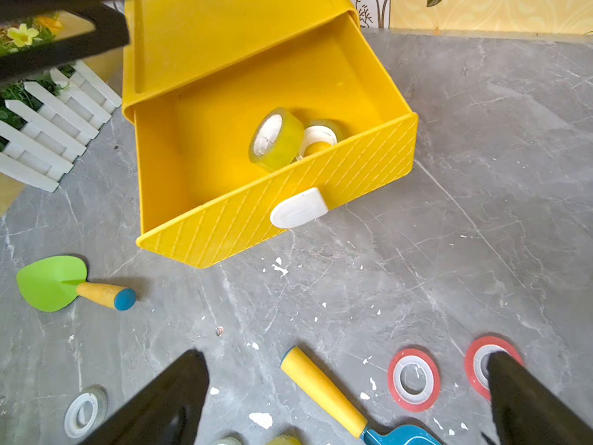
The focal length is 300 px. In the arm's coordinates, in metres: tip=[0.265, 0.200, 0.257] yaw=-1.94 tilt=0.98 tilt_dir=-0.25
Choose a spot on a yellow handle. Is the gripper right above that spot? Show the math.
Yellow handle: at (297, 365)
Going straight down, the gripper lands at: (382, 372)
Offset right in the picture ≈ -0.084 m
Offset up in the picture ≈ 0.006 m
Picture right, in the arm's axes = (cos(yaw), sin(yaw)) = (cos(-1.94), sin(-1.94)) = (-0.361, -0.933)
Picture up, in the arm's axes = (-sin(yaw), cos(yaw)) = (0.933, -0.361)
Move = offset right × picture right + offset up × picture up = -0.084 × (-0.361, -0.933) + 0.006 × (0.933, -0.361) = (0.036, 0.076) m
New position = tip + move = (0.265, 0.200) + (0.036, 0.076) = (0.301, 0.276) m
Distance to move = √(0.036² + 0.076²) = 0.084 m
Lined up (within 0.02 m)? 0.084 ≥ 0.02, so no
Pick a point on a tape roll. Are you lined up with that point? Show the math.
Tape roll: at (420, 401)
Going straight down, the gripper lands at: (382, 372)
Offset right in the picture ≈ 0.036 m
Offset up in the picture ≈ -0.023 m
Picture right, in the arm's axes = (cos(yaw), sin(yaw)) = (cos(-1.94), sin(-1.94)) = (-0.361, -0.933)
Picture up, in the arm's axes = (-sin(yaw), cos(yaw)) = (0.933, -0.361)
Move = offset right × picture right + offset up × picture up = 0.036 × (-0.361, -0.933) + (-0.023) × (0.933, -0.361) = (-0.034, -0.025) m
New position = tip + move = (0.265, 0.200) + (-0.034, -0.025) = (0.231, 0.175) m
Distance to move = √((-0.034)² + (-0.025)²) = 0.042 m
Lined up (within 0.02 m)? 0.042 ≥ 0.02, so no
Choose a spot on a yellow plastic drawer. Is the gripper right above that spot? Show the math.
Yellow plastic drawer: at (221, 211)
Going straight down, the gripper lands at: (382, 372)
Offset right in the picture ≈ -0.081 m
Offset up in the picture ≈ 0.078 m
Picture right, in the arm's axes = (cos(yaw), sin(yaw)) = (cos(-1.94), sin(-1.94)) = (-0.361, -0.933)
Picture up, in the arm's axes = (-sin(yaw), cos(yaw)) = (0.933, -0.361)
Move = offset right × picture right + offset up × picture up = -0.081 × (-0.361, -0.933) + 0.078 × (0.933, -0.361) = (0.102, 0.047) m
New position = tip + move = (0.265, 0.200) + (0.102, 0.047) = (0.367, 0.247) m
Distance to move = √(0.102² + 0.047²) = 0.112 m
Lined up (within 0.02 m)? 0.112 ≥ 0.02, so no
